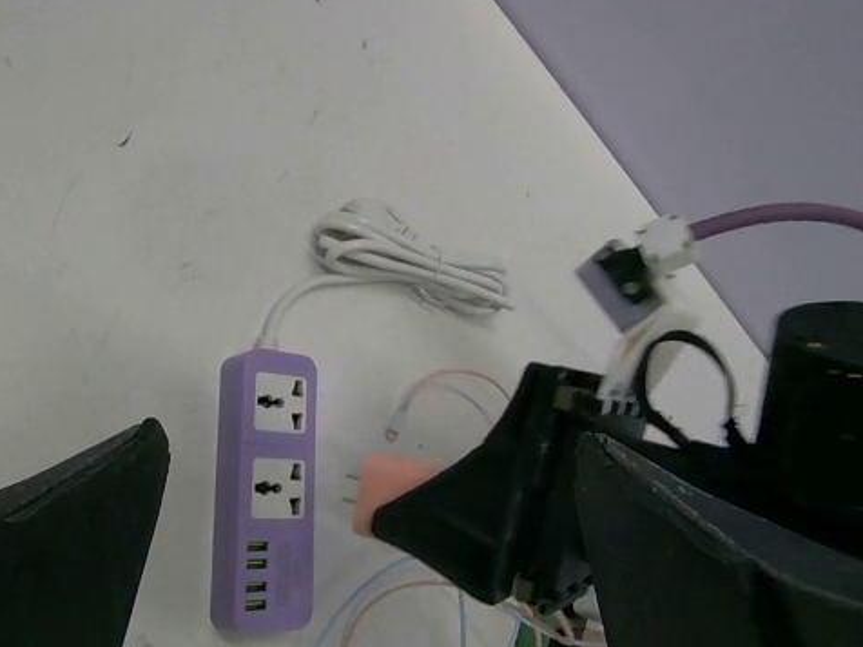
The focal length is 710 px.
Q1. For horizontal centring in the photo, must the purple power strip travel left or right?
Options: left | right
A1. right

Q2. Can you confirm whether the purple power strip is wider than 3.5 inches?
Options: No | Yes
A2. No

